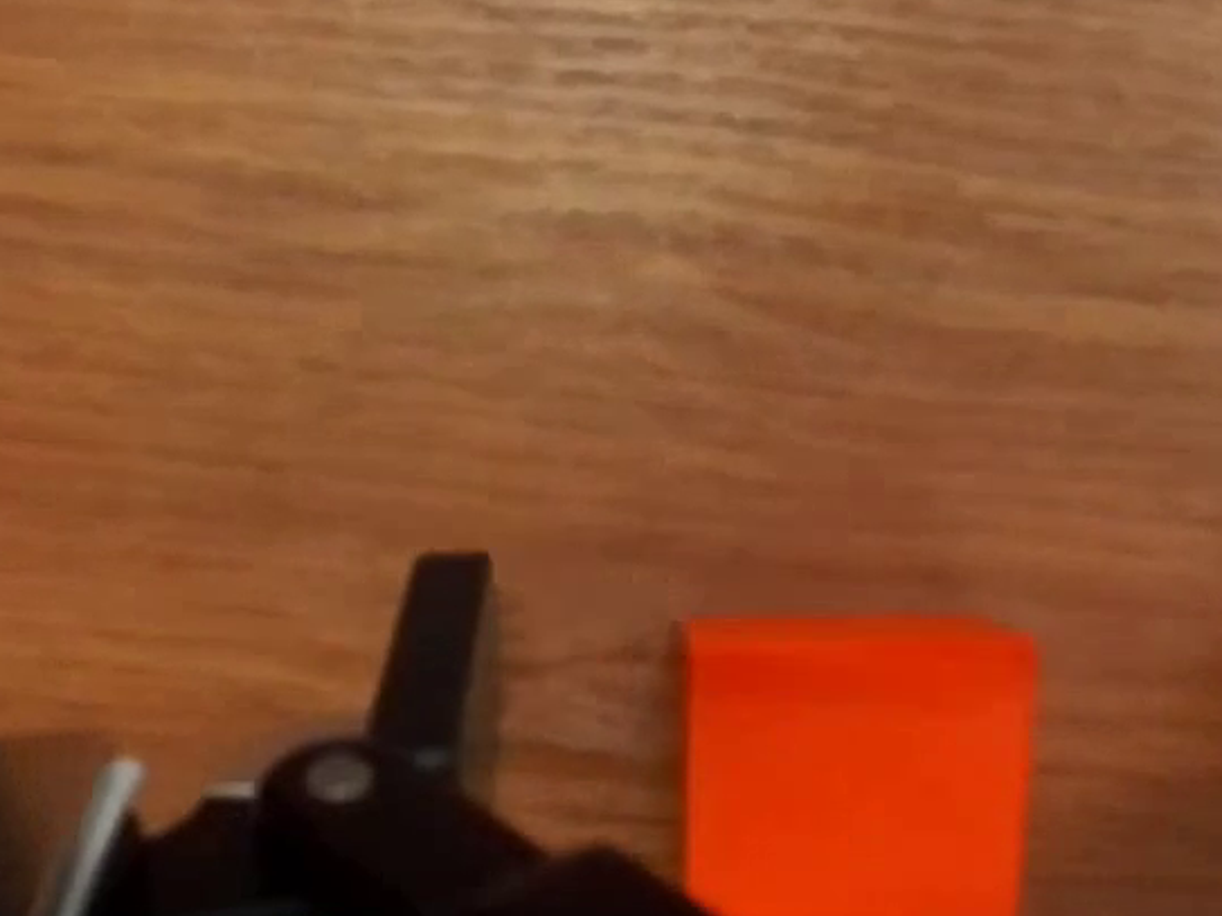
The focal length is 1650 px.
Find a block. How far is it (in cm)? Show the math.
Position in the image: (860, 806)
Opposite edges: (680, 803), (1029, 803)
Size in pixels = 1029 - 680 = 349 px
True size ≈ 3.3 cm
Depth = focal length × true size / size in pixels = 1650 × 3.3 / 349 = 15.6 cm
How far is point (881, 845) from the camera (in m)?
0.154
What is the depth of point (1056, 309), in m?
0.177
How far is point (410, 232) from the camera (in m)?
0.176
